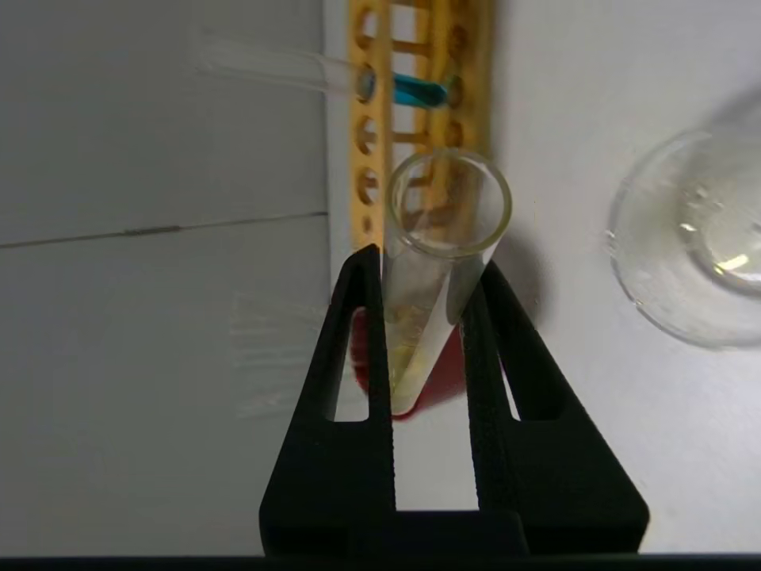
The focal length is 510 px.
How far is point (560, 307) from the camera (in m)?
0.313
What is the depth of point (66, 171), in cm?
39.2
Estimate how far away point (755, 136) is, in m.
0.215
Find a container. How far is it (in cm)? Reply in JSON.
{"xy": [629, 262], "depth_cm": 27.1}
